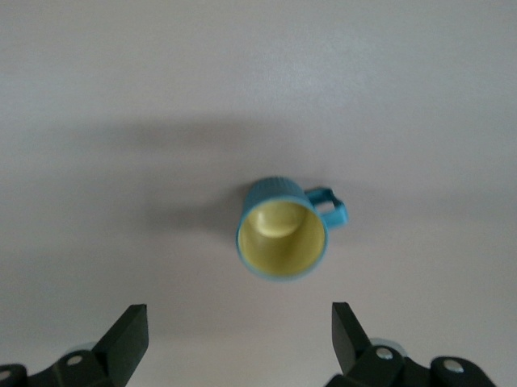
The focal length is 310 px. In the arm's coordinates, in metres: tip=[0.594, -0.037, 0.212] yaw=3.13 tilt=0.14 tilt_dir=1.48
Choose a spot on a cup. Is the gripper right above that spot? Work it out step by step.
Cup: at (282, 238)
Spot straight below the gripper: (251, 200)
Error right in the image ≈ 0.037 m
Error up in the image ≈ -0.045 m
Image right, in the arm's axes = (cos(yaw), sin(yaw)) = (cos(3.13), sin(3.13)) = (-1.000, 0.012)
Image up, in the arm's axes = (-sin(yaw), cos(yaw)) = (-0.012, -1.000)
Move = error right · image right + error up · image up = 0.037 · (-1.000, 0.012) + (-0.045) · (-0.012, -1.000) = (-0.036, 0.045) m
Goal = tip + move = (0.594, -0.037) + (-0.036, 0.045) = (0.558, 0.008) m
Length of the move = √((-0.036)² + 0.045²) = 0.058 m
Lined up (within 0.02 m)? 0.058 ≥ 0.02, so no
